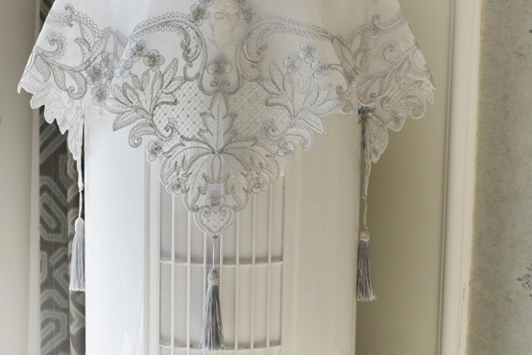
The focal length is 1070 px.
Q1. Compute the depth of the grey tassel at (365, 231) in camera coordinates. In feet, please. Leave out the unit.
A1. 4.7

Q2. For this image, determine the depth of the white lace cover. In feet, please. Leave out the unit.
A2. 4.1

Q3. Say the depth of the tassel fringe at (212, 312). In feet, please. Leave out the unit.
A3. 4.4

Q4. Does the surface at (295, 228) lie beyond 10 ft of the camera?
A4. no

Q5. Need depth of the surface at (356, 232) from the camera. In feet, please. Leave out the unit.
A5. 4.7

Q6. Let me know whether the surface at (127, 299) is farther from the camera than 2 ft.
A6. yes

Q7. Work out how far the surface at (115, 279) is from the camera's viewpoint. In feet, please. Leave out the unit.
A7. 4.5

